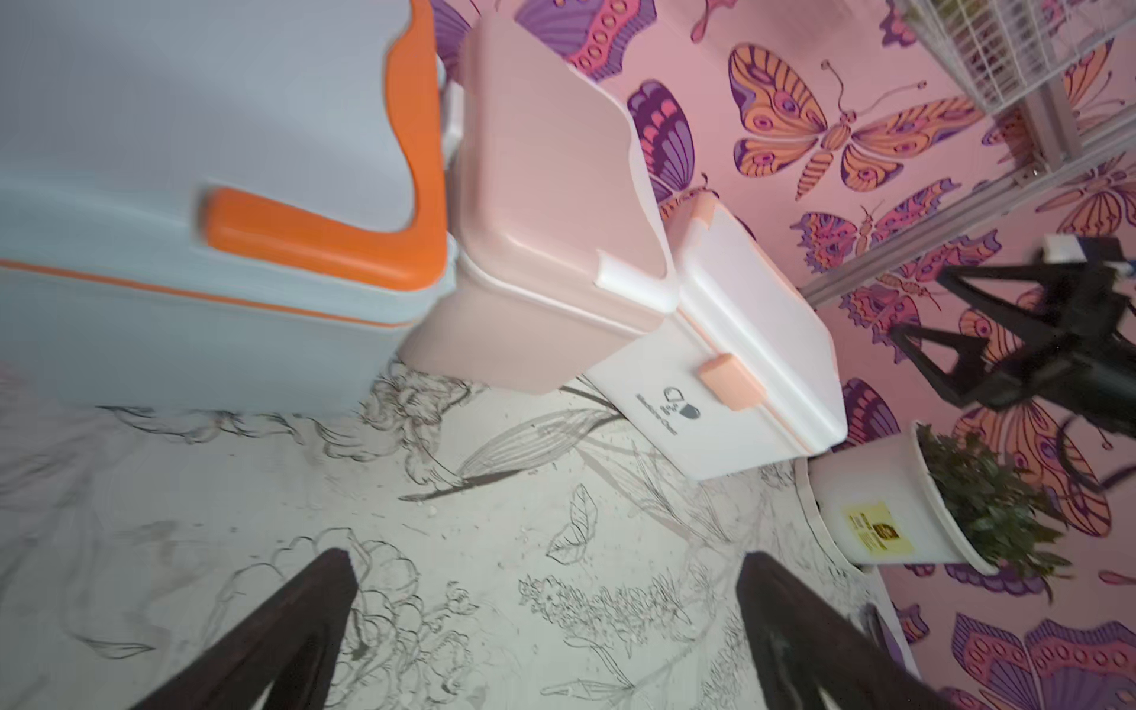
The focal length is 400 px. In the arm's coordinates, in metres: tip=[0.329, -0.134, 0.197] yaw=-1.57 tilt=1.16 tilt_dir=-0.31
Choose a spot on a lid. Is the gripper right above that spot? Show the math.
Lid: pixel (558, 220)
Where the gripper would land: (359, 610)
Gap right in the picture ≈ 0.025 m
Gap up in the picture ≈ 0.165 m
Picture right, in the arm's axes = (cos(yaw), sin(yaw)) = (cos(-1.57), sin(-1.57)) = (0.001, -1.000)
Picture up, in the arm's axes = (-sin(yaw), cos(yaw)) = (1.000, 0.001)
Move = gap right × picture right + gap up × picture up = 0.025 × (0.001, -1.000) + 0.165 × (1.000, 0.001) = (0.165, -0.025) m
Goal = tip + move = (0.329, -0.134) + (0.165, -0.025) = (0.494, -0.159) m
Distance to move = √(0.165² + (-0.025)²) = 0.167 m
Lined up (within 0.02 m)? 0.167 ≥ 0.02, so no
